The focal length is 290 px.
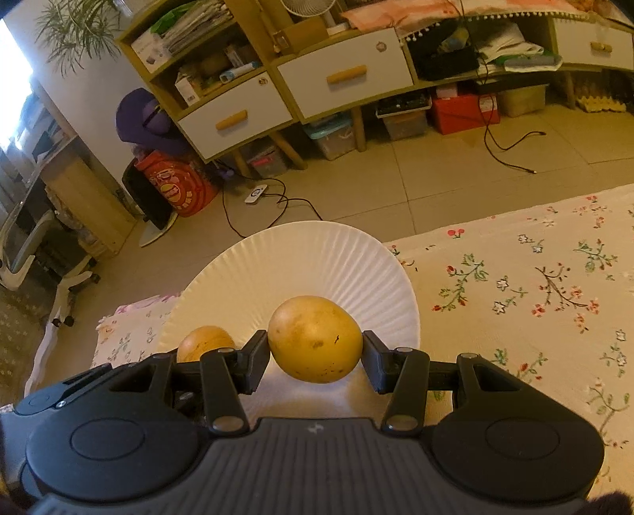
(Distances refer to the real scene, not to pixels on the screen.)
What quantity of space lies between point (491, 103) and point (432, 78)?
8.67 inches

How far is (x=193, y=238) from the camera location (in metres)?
1.084

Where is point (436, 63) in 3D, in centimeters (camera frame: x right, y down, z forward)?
(34.9, -58.9, 63.8)

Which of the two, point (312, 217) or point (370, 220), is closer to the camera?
point (370, 220)

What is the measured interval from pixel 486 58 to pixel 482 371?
95.1cm

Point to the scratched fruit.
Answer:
(205,343)

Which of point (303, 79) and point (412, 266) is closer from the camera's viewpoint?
point (412, 266)

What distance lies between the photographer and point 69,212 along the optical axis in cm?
116.0

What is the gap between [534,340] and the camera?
0.142 metres

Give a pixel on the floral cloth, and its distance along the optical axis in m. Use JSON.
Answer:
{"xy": [535, 285], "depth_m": 0.162}

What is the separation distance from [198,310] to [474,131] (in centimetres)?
95.3

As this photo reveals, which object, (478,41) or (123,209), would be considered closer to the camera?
(478,41)

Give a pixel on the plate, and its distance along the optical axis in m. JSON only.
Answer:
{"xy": [293, 262], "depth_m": 0.241}

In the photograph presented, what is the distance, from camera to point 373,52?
65.1 centimetres

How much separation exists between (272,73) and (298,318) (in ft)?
2.788

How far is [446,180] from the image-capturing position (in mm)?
711

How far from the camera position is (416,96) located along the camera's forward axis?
0.769 meters

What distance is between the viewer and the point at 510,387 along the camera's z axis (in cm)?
6.4

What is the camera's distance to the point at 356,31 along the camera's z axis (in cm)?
61.4

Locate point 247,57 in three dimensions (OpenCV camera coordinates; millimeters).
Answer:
(-222, -702, 773)
